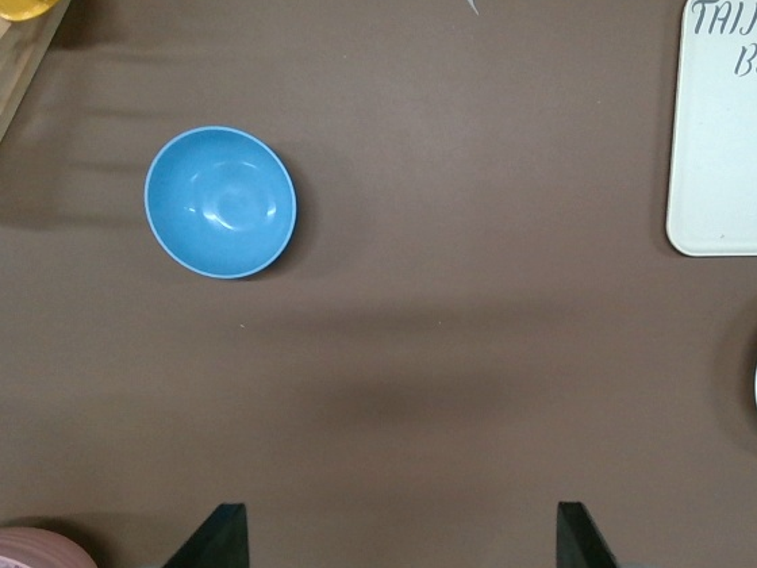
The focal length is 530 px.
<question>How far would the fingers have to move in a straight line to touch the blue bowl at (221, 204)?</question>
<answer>43.3 centimeters</answer>
